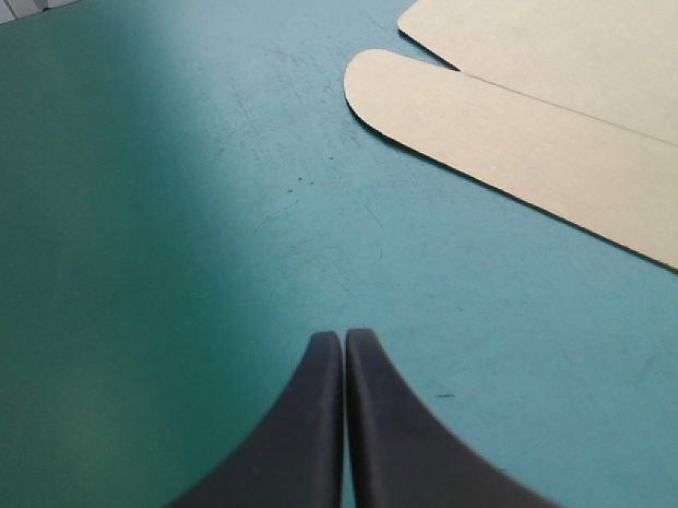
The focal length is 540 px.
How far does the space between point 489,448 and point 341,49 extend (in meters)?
0.367

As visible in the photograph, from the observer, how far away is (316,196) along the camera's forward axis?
376 millimetres

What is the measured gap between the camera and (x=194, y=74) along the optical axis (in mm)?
493

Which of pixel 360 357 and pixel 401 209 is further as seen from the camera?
pixel 401 209

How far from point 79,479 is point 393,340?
17.4 cm

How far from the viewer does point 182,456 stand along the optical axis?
277mm

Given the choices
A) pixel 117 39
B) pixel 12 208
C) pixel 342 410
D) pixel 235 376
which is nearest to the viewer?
pixel 342 410

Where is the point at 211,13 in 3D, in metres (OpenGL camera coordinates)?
(-0.135, 0.254, -0.563)

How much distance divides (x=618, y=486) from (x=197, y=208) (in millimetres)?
296

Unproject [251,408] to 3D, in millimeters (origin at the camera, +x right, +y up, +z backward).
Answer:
(-46, -80, -287)

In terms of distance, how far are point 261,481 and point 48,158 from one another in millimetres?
451

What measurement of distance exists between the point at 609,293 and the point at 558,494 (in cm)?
11.5

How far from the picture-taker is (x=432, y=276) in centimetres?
32.4

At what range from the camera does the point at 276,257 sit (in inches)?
13.63

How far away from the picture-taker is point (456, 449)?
74 mm

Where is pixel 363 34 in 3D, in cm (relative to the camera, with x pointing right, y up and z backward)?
(2.3, 20.7, -50.1)

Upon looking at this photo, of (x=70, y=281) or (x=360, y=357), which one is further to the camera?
(x=70, y=281)

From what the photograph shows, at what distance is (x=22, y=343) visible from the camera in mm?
330

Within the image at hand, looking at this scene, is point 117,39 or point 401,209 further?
point 117,39

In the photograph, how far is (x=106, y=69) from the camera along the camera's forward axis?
20.46 inches

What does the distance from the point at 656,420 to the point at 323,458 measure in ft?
0.817

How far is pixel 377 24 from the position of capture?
50.7 centimetres

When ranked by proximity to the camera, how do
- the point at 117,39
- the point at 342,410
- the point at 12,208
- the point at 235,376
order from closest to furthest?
the point at 342,410 → the point at 235,376 → the point at 12,208 → the point at 117,39
